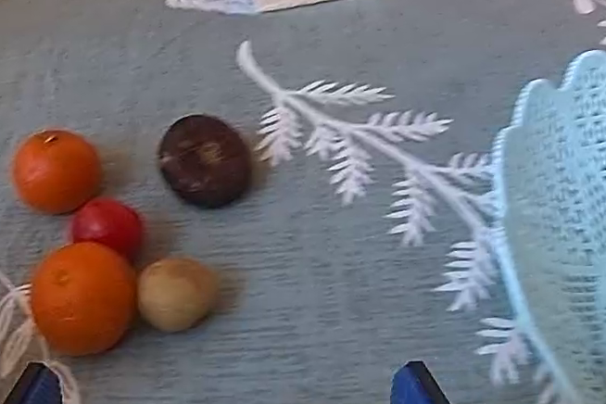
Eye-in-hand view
Would swinging the camera left bring the pale fruit at 177,294 closer to the middle of the image?
[A] yes [B] no
=> [A]
Compared with the spot now at the image centre, does the pale fruit at 177,294 slip out of the picture earlier or later when the camera turns right?
[A] later [B] earlier
=> [B]
